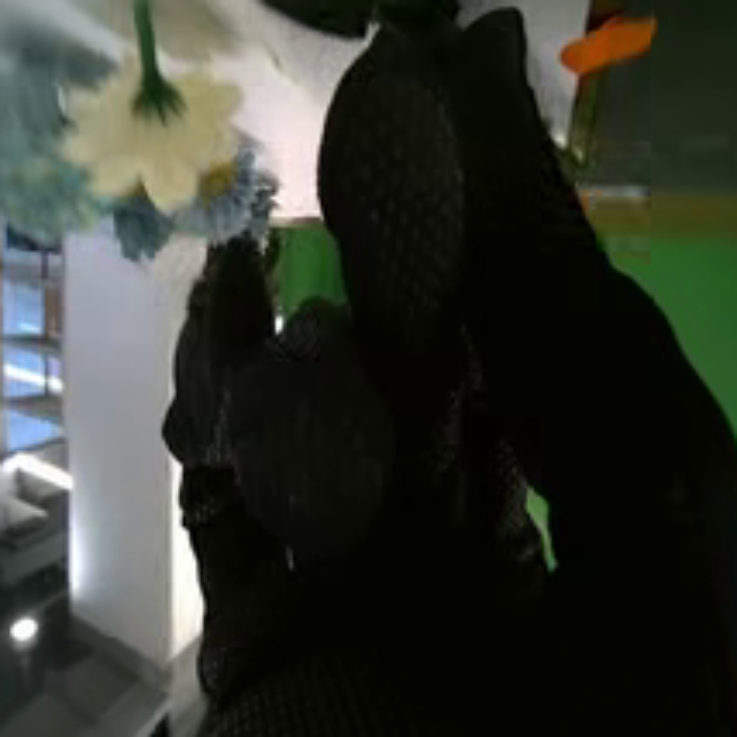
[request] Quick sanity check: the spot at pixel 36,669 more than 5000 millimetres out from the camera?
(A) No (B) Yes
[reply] (A) No
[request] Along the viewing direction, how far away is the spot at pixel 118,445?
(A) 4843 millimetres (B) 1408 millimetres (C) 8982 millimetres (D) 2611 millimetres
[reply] (D) 2611 millimetres
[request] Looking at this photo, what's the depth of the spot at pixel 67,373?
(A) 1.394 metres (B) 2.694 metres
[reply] (B) 2.694 metres
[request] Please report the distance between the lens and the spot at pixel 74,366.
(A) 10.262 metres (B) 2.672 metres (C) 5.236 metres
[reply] (B) 2.672 metres
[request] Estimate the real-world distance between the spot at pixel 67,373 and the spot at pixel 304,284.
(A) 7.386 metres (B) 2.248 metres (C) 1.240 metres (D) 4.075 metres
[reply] (B) 2.248 metres
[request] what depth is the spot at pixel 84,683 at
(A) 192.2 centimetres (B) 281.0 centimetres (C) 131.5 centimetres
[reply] (B) 281.0 centimetres
